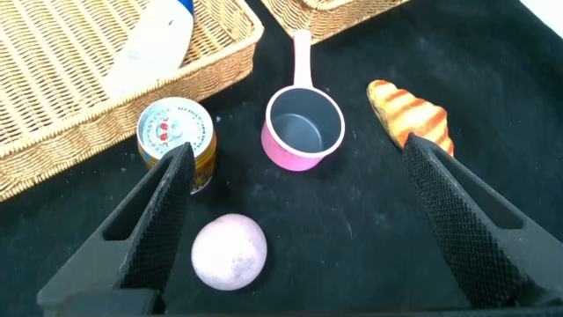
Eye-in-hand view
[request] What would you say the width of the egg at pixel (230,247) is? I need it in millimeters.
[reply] It measures about 67mm.
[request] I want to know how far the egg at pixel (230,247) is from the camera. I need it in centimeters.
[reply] The camera is 24.4cm from the egg at pixel (230,247).
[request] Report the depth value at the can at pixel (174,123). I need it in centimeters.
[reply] 23.7cm from the camera.
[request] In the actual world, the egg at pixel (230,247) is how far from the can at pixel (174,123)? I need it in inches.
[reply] About 4.5in, straight-line.
